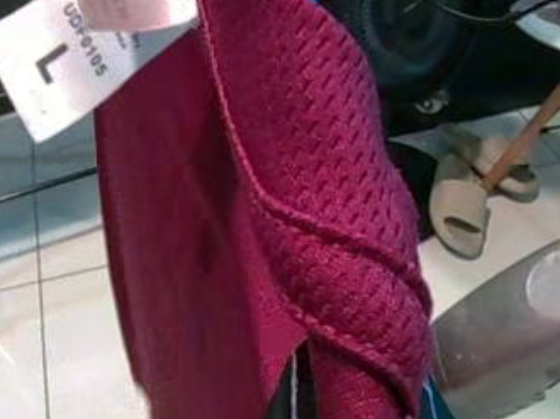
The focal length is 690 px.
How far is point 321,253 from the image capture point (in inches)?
2.64

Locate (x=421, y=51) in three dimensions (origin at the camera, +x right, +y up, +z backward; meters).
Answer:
(0.217, 0.244, -1.076)

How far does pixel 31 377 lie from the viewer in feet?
3.739

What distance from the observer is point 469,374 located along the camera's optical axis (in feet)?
1.643

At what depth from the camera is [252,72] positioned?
2.85 inches

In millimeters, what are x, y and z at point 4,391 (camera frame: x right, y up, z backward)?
(-455, -299, -1123)

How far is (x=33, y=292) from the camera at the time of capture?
4.152ft

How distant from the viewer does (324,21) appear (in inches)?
2.82

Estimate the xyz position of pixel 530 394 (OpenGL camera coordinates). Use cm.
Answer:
(18.0, -13.4, -49.0)

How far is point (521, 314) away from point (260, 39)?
430 mm

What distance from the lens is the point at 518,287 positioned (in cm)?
46.9

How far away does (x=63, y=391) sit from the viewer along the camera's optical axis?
1120 millimetres

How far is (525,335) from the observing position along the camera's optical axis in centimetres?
45.8

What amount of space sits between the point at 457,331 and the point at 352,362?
18.50 inches

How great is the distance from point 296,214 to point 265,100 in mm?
13
